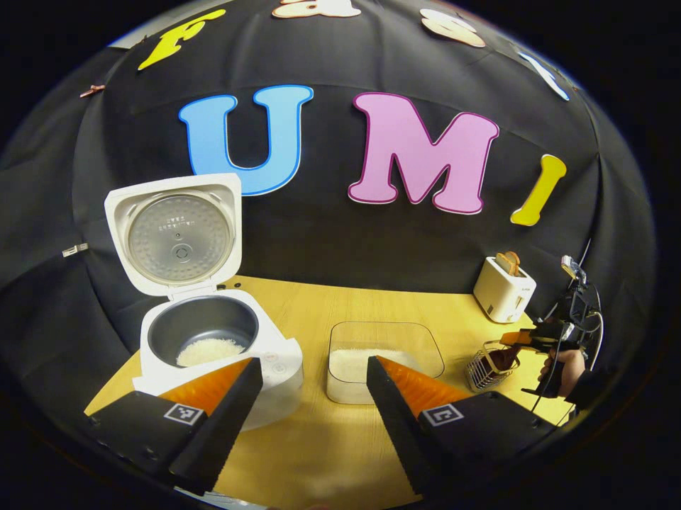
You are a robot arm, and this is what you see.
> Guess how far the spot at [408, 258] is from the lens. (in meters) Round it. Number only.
0.64
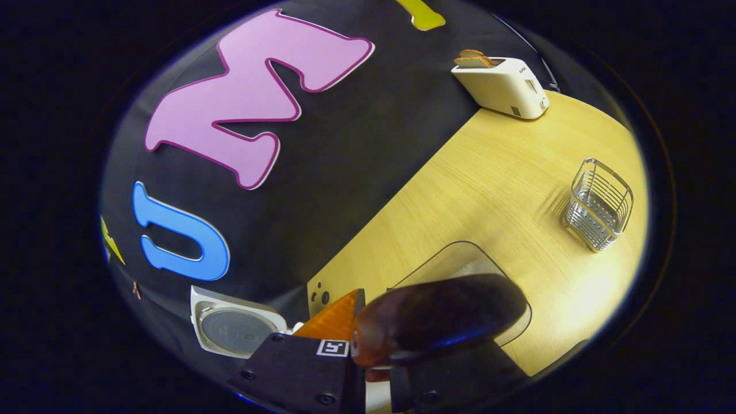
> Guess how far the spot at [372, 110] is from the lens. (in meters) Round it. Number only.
0.30
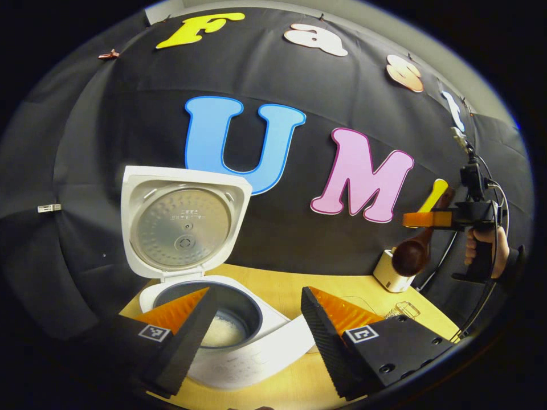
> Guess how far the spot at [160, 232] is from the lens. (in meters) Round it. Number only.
0.26
